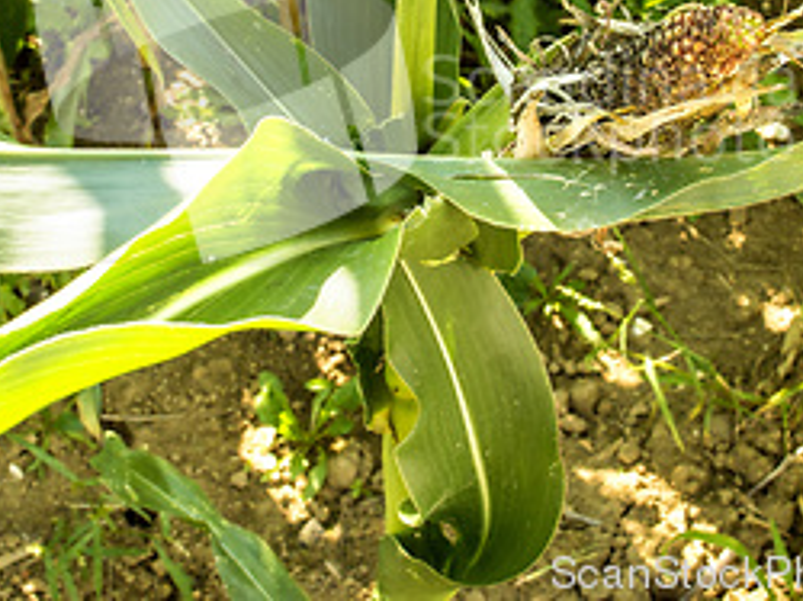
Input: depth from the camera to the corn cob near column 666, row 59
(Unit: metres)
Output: 1.333 metres
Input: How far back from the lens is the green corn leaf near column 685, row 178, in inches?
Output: 51.5 inches
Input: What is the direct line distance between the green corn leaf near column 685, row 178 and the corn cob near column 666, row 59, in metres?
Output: 0.078 metres
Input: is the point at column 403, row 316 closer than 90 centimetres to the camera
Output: no
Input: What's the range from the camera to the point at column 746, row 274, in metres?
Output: 2.199 metres
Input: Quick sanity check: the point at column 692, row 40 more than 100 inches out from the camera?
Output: no
